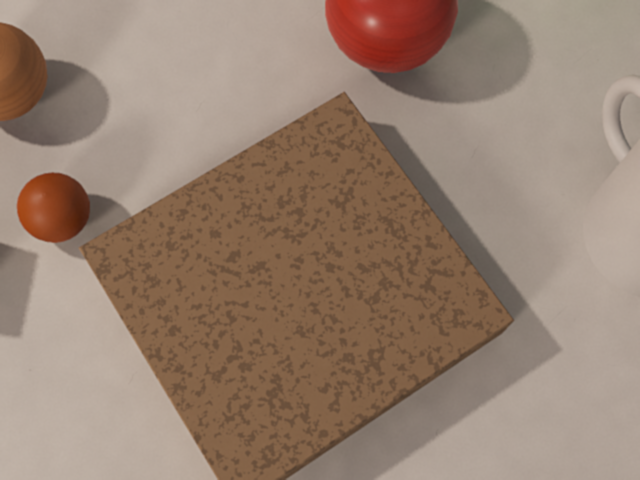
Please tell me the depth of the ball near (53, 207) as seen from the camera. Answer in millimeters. Roughly 479 millimetres from the viewpoint.
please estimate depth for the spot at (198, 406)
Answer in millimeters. That's 450 millimetres.
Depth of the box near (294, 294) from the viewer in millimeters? About 469 millimetres from the camera.
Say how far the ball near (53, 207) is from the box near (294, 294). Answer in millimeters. Roughly 139 millimetres in a straight line.
